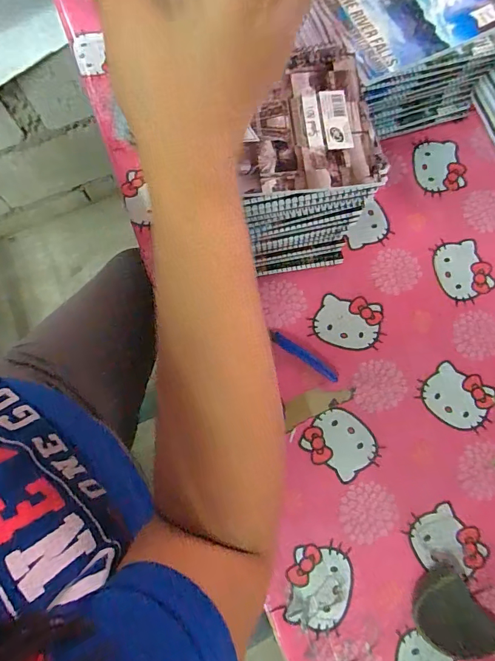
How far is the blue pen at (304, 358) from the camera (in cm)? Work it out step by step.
Edge pixels: (269, 332), (338, 377)
True span across the line of sight ≈ 10.2 cm
Apparent span = √((338 - 269)² + (377 - 332)²) = 82 px
Focal length ≈ 400 px
Distance = focal length · true span / apparent span = 400 · 10.2 / 82 = 49.8 cm
